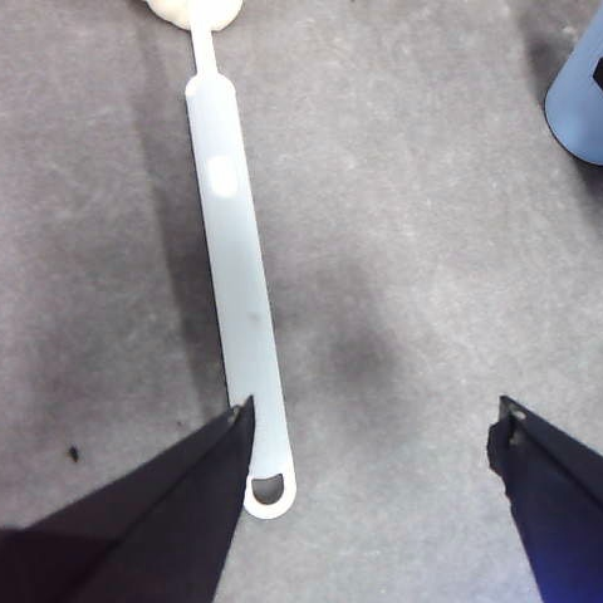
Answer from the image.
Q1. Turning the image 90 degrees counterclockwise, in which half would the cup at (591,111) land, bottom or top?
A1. top

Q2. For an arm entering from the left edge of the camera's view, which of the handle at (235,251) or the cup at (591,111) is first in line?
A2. the handle

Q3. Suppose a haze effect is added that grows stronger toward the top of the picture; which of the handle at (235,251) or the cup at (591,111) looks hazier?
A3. the cup

